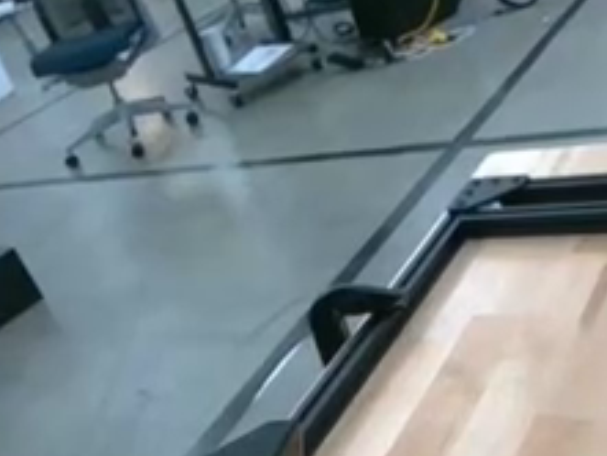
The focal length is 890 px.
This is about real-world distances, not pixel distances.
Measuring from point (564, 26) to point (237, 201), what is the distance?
1986mm

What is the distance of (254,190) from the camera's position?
150.04 inches

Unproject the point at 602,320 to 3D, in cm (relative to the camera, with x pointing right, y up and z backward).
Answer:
(21.4, -6.5, -61.0)

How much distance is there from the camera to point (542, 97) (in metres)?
3.69

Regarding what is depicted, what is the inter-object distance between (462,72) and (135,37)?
164.0 cm

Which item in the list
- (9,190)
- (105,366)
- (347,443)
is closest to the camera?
(347,443)

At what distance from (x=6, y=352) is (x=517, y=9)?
3.32 meters

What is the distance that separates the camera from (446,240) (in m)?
0.77

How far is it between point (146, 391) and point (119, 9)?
276.1 centimetres

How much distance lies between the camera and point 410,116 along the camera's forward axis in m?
4.00

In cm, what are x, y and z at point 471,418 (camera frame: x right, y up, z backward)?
(10.9, -12.4, -56.3)

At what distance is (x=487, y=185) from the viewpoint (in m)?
0.84

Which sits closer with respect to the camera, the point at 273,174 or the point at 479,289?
the point at 479,289

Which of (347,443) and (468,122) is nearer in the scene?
(347,443)

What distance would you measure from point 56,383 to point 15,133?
3117 millimetres

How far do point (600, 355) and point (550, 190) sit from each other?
10.07 inches

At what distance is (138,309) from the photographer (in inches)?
124.37

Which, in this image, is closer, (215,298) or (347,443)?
(347,443)

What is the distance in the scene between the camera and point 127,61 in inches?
183.42

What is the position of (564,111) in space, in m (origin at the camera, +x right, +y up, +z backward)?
(1.046, 0.469, -3.487)

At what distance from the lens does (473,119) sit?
3.71 m

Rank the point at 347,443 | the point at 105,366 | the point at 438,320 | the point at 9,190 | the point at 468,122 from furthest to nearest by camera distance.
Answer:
the point at 9,190, the point at 468,122, the point at 105,366, the point at 438,320, the point at 347,443

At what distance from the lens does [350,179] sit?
3558 mm
